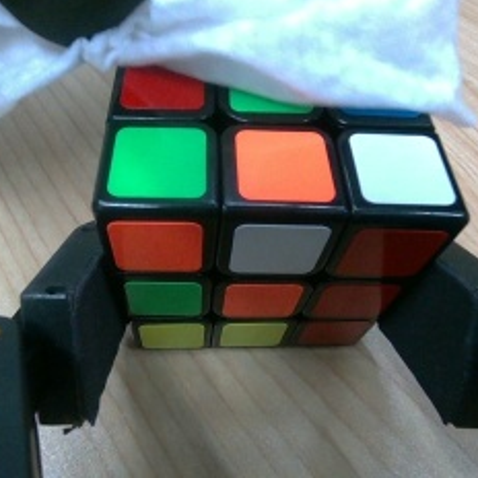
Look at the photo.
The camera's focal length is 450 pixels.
The cube located at (277, 221) is roughly 5cm across.
The range from the camera to the cube located at (277, 221) is 6cm.
The distance between the lens and the wipe located at (235, 31) is 6cm.
